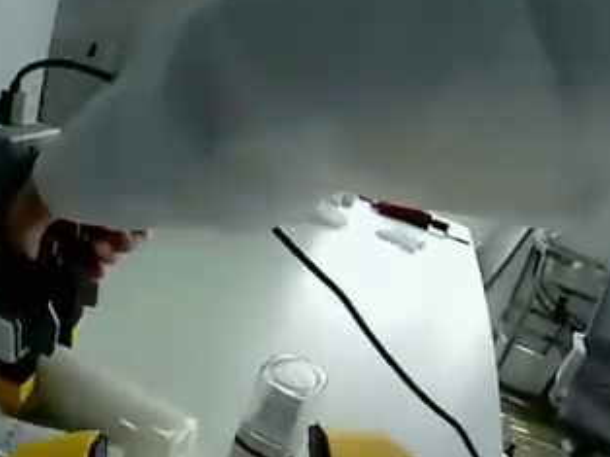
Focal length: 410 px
How distant is point (158, 111) from the upright pump bottle seen at (263, 440), in cm? Roughly is fine. Use a full sentence. Going straight from the upright pump bottle seen at (263, 440) to point (158, 111) covers 14 cm.
Could you estimate how far the upright pump bottle seen at (263, 440) is from the camera, in cm? Roughly is fine. Use a full sentence. From the viewpoint of this photo, the upright pump bottle seen at (263, 440) is 17 cm away.
Of the white bottle seen at (121, 409) and point (158, 111), which one is farther from the camera? Use a full sentence. Of point (158, 111) and the white bottle seen at (121, 409), the one sitting further away is the white bottle seen at (121, 409).
How far is point (193, 434) from where the picture was taken, in cm? Roughly is fine. Tell me briefly. The camera sees point (193, 434) at a depth of 23 cm.
How far is point (28, 51) from me, looking through this camera, in cm? Roughly is fine. Tell me briefly. Point (28, 51) has a depth from the camera of 221 cm.
Please report the distance between the lens and point (136, 430). I need it in cm. Roughly is fine. Tell me briefly. The camera sees point (136, 430) at a depth of 20 cm.
What's the z-distance of point (158, 162) from the camera, in cm? Roughly is fine. Use a full sentence. From where the picture was taken, point (158, 162) is about 12 cm away.
the depth at point (228, 195), in cm? Roughly is fine. Tell me briefly. The image puts point (228, 195) at a depth of 13 cm.
